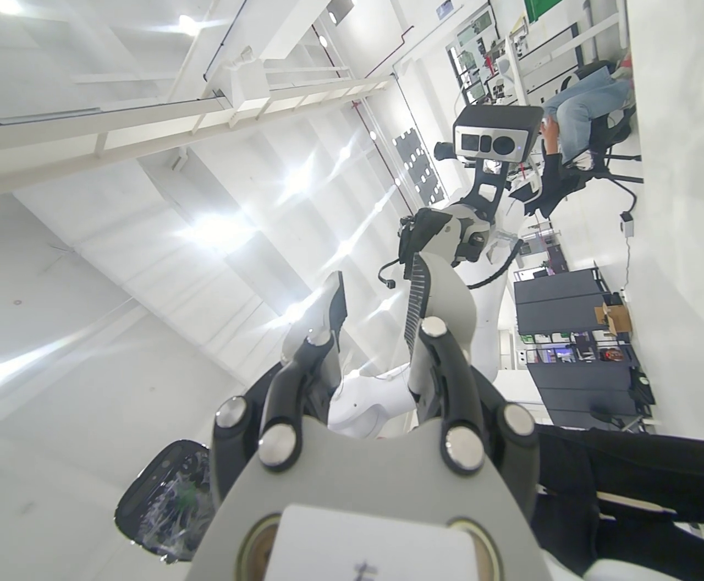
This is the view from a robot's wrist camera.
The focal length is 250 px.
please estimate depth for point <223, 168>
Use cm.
Maybe 480.1 centimeters.
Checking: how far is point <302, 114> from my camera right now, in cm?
That's 576.7 centimeters.
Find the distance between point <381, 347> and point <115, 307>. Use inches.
About 192.7 inches.
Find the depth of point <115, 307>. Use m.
About 3.656 meters.
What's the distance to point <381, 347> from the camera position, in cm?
Looks like 606.5 centimeters.
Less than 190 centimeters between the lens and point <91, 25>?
Nope.
